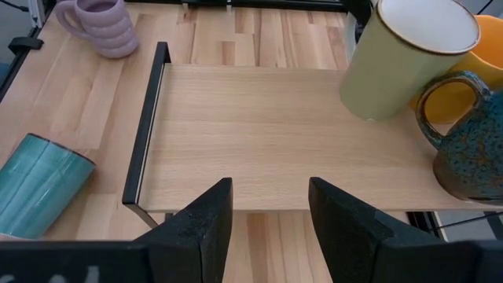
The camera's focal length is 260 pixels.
### From the fingertips, how far forward (along the gripper axis) is the dark teal mug located at (x=464, y=141)? Answer in cm.
12.6cm

### How far across, left or right, is the dark teal mug located at (x=464, y=141) from the jaws? Answer in cm.
right 19.0cm

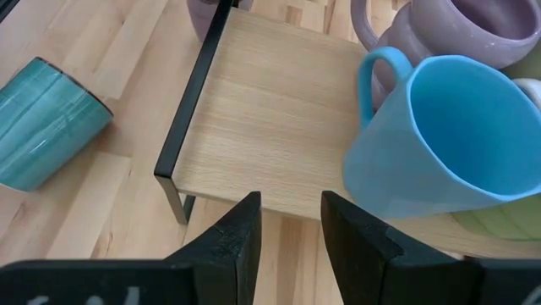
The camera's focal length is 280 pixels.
### From the fingertips, how far forward (along the gripper axis) is the blue mug located at (x=439, y=135)? Answer in cm.
10.2cm

### How far across, left or right, is the blue mug located at (x=439, y=135) from the jaws? Answer in cm.
right 11.9cm

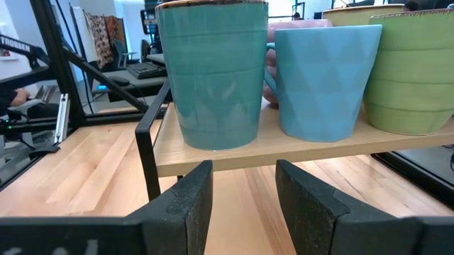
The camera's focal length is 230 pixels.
### From the fingertips, how far forward (along the gripper axis) is the ribbed teal mug located at (x=213, y=71)? Answer in cm.
8.6cm

### How far across, left or right, is the ribbed teal mug located at (x=213, y=71) from the jaws? Answer in cm.
left 1.9cm

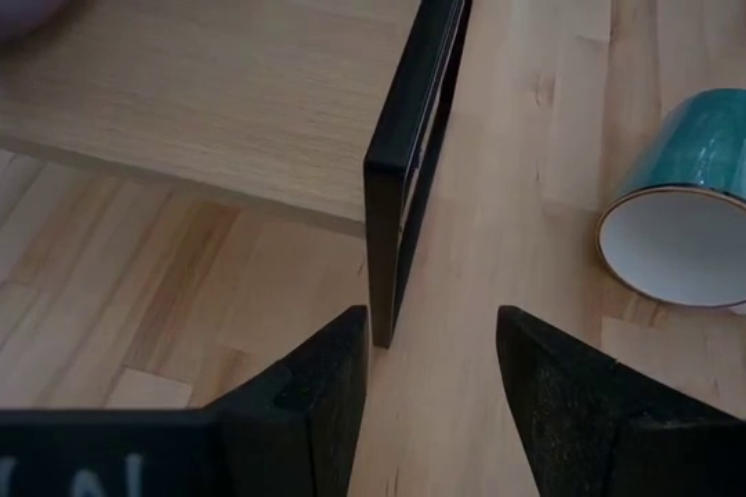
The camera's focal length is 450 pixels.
### From the fingertips, how far forward (along the gripper axis) is the tipped teal mug located at (x=708, y=193)? Answer in cm.
12.5cm

### How far across, left or right, is the tipped teal mug located at (x=708, y=193) from the jaws? Answer in cm.
right 14.5cm

